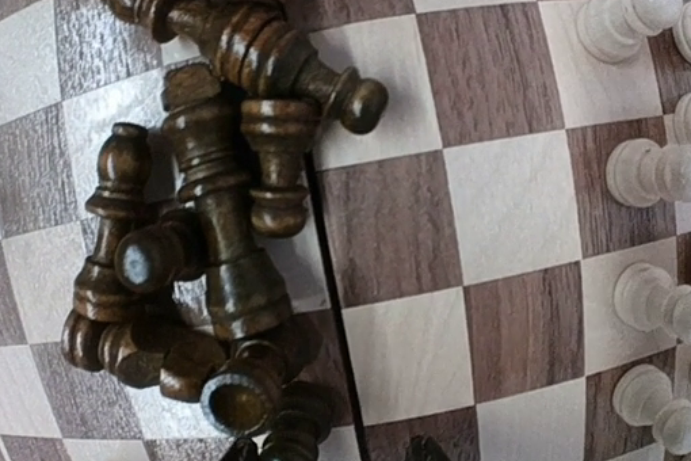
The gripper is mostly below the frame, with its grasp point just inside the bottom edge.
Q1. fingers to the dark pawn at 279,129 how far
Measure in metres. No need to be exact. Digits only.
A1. 0.07

